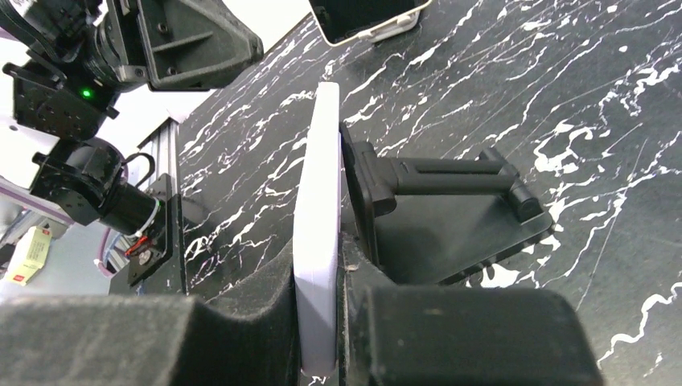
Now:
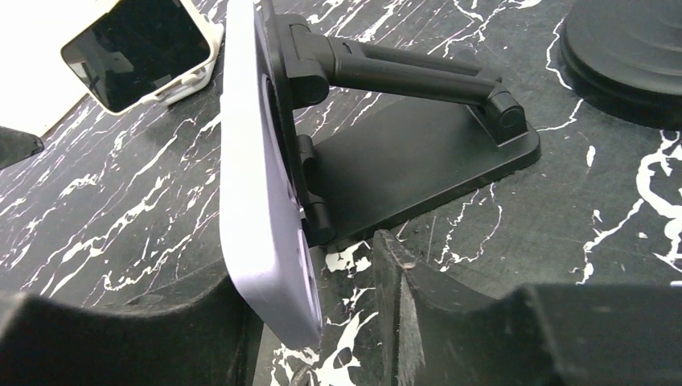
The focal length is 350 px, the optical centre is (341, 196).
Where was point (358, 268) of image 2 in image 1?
[564, 170]
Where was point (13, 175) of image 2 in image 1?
[235, 88]
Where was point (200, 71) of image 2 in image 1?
[412, 14]
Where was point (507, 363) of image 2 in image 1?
on the gripper
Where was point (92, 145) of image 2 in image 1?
[303, 69]
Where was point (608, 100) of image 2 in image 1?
out of view
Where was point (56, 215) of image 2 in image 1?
[280, 119]
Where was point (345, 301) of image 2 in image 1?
[551, 190]
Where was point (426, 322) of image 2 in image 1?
on the gripper
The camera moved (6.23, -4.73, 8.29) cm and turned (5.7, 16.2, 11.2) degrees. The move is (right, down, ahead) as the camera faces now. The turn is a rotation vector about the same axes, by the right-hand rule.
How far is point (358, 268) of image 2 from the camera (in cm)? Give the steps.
Same point in image 1: (564, 170)
Lens distortion: small
Corrected for the turn = (564, 170) rotated by (-5.7, -16.2, -11.2) degrees = (438, 177)
Parallax in y = 177 - 268 = -91 px
Pixels from centre = 177 - 196 = -19 px
Depth = (focal length · move down - pixels from centre · move ahead) / parallax = (350 · (-4.73) - (-19) · 8.29) / (-91) = (-1655.5 - (-157.51)) / (-91) = -1497.99 / (-91) = 16.5 cm
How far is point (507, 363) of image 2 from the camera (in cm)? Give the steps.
Same point in image 1: it moves with the camera, so can't triangulate
Depth ≈ 4.0 cm
